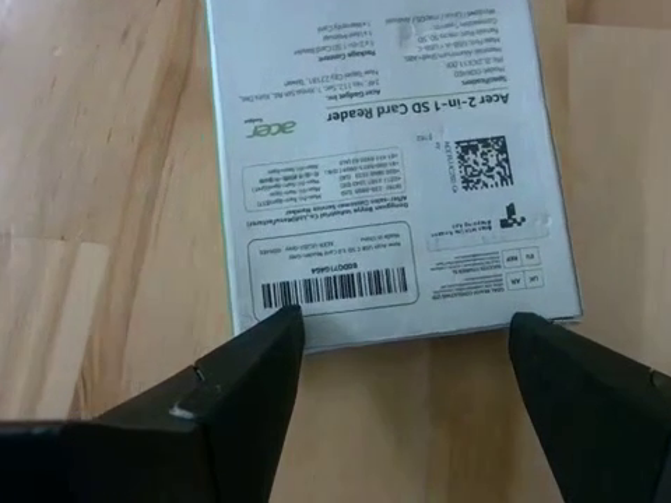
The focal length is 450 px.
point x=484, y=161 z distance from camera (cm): 11
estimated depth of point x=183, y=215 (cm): 13
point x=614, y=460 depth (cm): 7
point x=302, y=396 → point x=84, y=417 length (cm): 6
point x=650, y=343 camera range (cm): 11
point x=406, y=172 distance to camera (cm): 11
